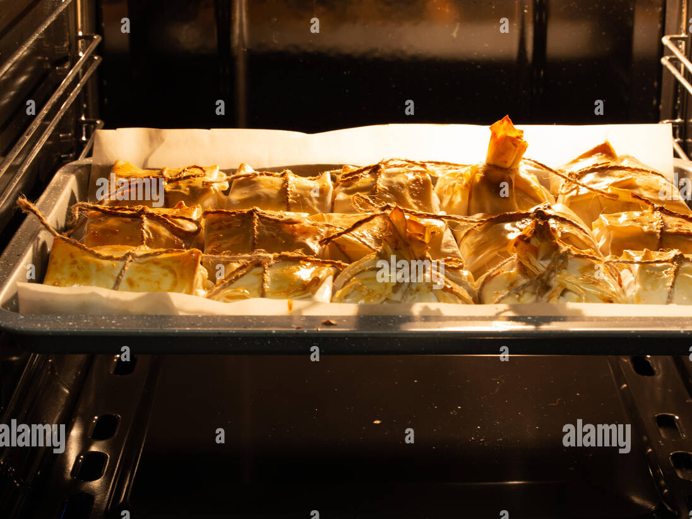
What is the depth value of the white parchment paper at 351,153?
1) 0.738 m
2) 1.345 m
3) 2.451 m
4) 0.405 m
1
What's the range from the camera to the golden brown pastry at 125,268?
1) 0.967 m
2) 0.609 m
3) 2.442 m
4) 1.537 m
2
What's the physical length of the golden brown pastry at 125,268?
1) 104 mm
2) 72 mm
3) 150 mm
2
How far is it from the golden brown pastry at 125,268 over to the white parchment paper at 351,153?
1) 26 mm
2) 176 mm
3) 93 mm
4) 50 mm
2
